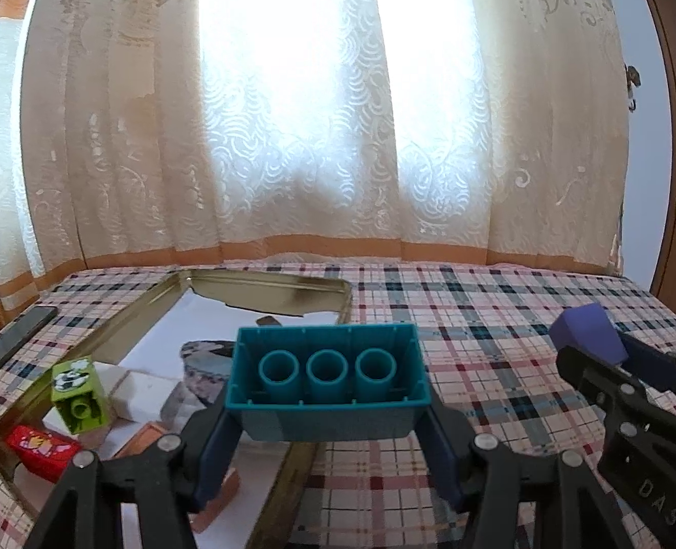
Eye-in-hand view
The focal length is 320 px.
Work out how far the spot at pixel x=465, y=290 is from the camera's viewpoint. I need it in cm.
Somewhere near 39.5 centimeters.
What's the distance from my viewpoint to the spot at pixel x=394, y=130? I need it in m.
0.396 meters, roughly.
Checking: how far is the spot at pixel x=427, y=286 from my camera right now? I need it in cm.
40.2 centimeters or so.
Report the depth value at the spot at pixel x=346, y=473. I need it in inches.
It's 6.2 inches away.
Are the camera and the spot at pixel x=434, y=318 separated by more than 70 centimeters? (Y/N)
N
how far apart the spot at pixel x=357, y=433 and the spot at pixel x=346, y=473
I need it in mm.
It comes to 91 millimeters.
